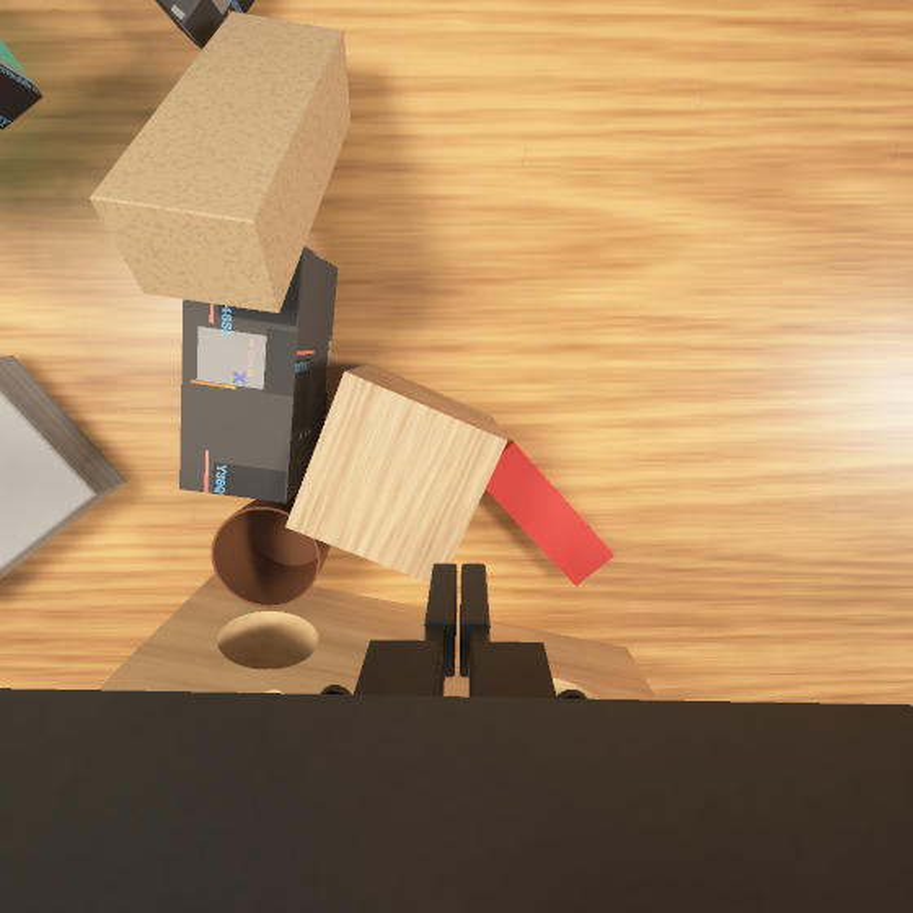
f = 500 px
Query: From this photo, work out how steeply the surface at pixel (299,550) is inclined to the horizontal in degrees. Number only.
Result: 0
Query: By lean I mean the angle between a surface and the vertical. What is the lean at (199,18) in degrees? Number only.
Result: 1
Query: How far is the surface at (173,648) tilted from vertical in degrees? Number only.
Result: 0
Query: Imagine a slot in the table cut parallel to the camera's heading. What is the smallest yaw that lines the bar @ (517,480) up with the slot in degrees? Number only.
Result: 38
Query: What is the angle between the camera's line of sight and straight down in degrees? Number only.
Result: 13
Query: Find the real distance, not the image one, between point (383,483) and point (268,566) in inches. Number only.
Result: 4
